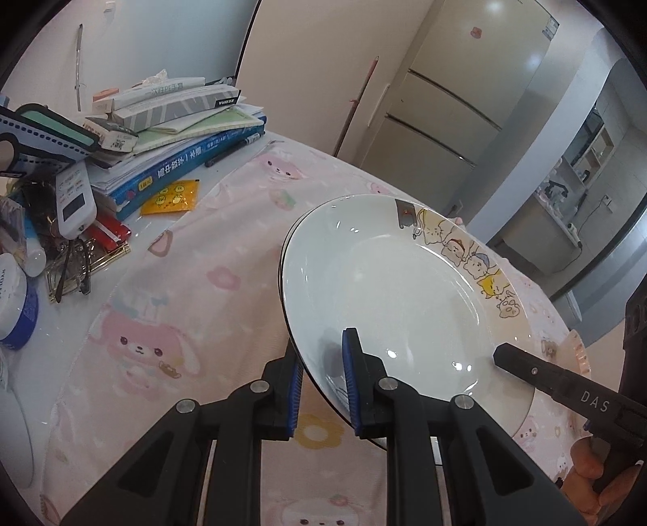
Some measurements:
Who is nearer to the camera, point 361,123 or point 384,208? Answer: Out of point 361,123 and point 384,208, closest to the camera is point 384,208.
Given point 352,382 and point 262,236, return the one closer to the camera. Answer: Between point 262,236 and point 352,382, the nearer to the camera turns out to be point 352,382.
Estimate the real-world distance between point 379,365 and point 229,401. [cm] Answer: The estimated distance from point 229,401 to point 379,365 is 5.7 centimeters.
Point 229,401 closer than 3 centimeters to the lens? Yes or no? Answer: no
